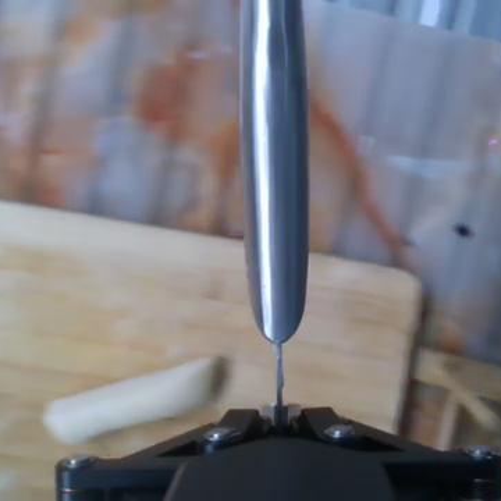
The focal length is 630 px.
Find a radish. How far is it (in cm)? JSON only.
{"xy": [134, 397], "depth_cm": 38.7}
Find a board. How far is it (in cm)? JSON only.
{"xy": [9, 306], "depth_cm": 38.8}
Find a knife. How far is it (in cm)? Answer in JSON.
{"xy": [270, 166], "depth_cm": 14.8}
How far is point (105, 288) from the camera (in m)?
0.39
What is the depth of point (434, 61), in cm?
40.9
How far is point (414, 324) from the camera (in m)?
0.41
